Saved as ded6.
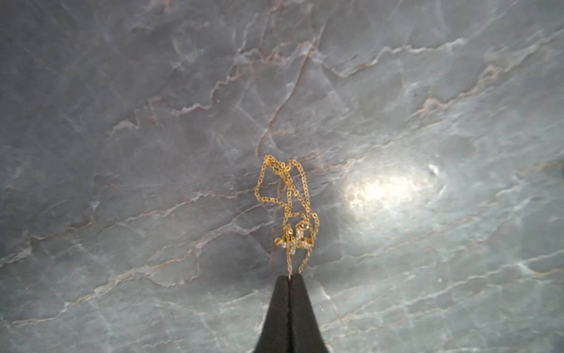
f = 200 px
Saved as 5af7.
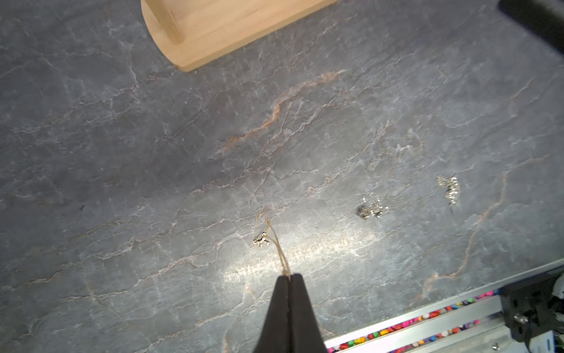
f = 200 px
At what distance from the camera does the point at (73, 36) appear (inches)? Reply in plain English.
Estimated at 8.4 inches.
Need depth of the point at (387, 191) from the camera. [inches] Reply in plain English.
Roughly 10.0 inches from the viewpoint.
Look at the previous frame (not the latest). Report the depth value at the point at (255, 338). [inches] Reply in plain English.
Roughly 4.7 inches from the viewpoint.
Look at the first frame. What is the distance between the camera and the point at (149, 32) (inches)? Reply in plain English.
It's about 3.1 inches away.
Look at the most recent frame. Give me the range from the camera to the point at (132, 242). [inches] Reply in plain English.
The camera is 8.7 inches from the point at (132, 242).
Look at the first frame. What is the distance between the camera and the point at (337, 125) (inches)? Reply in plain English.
3.4 inches or so.
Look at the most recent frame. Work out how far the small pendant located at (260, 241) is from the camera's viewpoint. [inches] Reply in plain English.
Its depth is about 9.3 inches.
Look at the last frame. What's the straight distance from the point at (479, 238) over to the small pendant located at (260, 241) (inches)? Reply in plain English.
Approximately 11.6 inches.
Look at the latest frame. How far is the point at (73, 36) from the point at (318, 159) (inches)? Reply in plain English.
It comes to 11.8 inches.
